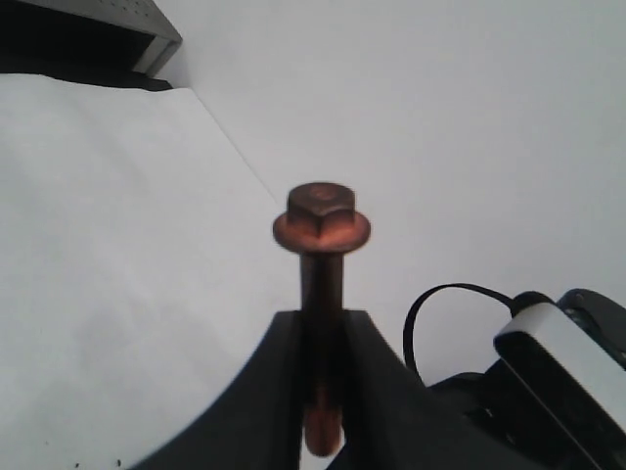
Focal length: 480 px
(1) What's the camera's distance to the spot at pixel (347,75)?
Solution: That's 70.6 cm.
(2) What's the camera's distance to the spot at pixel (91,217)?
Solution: That's 46.3 cm.
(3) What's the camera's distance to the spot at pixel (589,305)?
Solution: That's 18.7 cm.
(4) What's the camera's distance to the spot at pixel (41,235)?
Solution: That's 40.8 cm.
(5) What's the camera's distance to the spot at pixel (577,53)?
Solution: That's 60.1 cm.
